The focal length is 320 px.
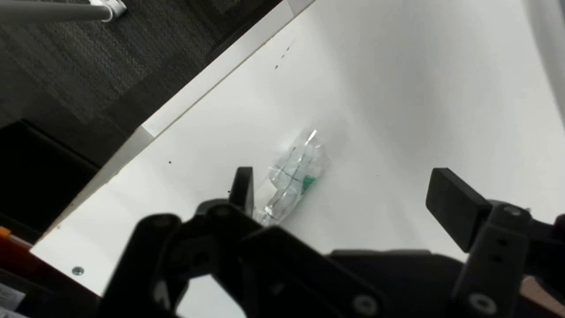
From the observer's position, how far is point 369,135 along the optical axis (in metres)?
0.232

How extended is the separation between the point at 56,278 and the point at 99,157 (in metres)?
0.447

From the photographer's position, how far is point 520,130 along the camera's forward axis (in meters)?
0.254

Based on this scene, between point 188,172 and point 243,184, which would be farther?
point 188,172

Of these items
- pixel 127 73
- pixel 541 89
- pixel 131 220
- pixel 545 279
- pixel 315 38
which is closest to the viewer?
pixel 545 279

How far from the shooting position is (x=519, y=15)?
0.723 ft

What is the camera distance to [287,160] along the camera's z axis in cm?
22.7

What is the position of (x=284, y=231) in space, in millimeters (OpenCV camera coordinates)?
(0, 21, 96)

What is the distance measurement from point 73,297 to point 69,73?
1.963 ft

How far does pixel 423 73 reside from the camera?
222mm

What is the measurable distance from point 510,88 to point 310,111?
15.3cm

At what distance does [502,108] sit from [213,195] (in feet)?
0.734

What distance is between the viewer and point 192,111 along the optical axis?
204mm

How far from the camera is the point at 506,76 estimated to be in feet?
0.772

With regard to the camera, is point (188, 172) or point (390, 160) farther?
point (390, 160)

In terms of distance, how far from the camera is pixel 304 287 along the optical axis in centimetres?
7.5

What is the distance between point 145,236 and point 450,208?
12.2 cm

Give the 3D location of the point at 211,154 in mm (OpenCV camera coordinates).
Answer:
(-48, -4, 216)

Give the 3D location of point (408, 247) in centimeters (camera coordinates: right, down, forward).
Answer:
(10.6, 7.4, 27.5)

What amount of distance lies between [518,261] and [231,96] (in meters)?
0.167

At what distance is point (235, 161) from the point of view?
221 millimetres

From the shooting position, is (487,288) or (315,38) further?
(315,38)

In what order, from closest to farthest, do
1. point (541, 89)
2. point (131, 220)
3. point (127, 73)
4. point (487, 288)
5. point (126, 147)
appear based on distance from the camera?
1. point (487, 288)
2. point (131, 220)
3. point (541, 89)
4. point (126, 147)
5. point (127, 73)
